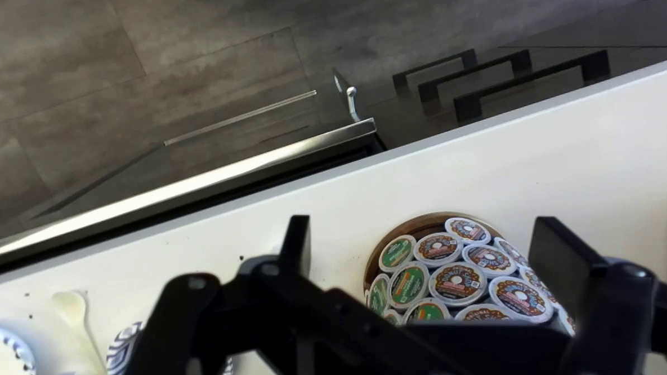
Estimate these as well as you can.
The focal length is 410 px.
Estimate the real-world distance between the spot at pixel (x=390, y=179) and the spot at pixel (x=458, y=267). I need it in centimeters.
Roughly 14.2 cm.
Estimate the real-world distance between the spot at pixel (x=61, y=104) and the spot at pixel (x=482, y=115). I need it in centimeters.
Roughly 124.0 cm.
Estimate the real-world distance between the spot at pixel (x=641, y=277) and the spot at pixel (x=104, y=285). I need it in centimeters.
Roughly 54.5 cm.
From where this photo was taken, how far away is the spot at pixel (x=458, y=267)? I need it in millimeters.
Roughly 368 mm.
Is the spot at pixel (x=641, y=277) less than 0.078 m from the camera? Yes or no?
No.
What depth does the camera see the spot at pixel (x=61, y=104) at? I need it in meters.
Roughly 1.252 m.
